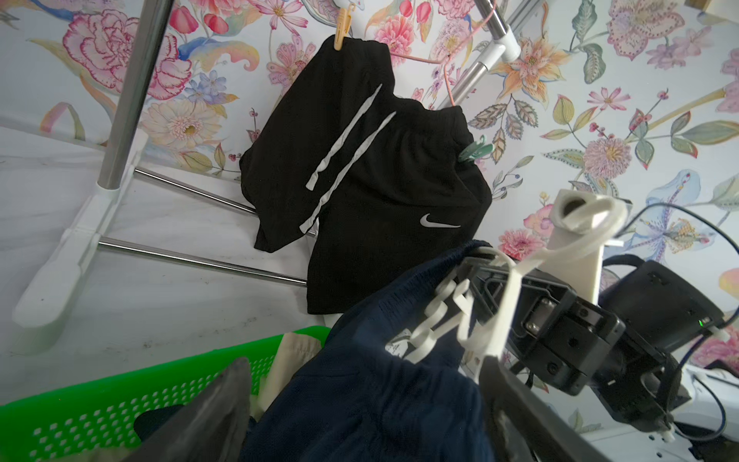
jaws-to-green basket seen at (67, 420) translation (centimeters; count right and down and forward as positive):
-22, +12, +5
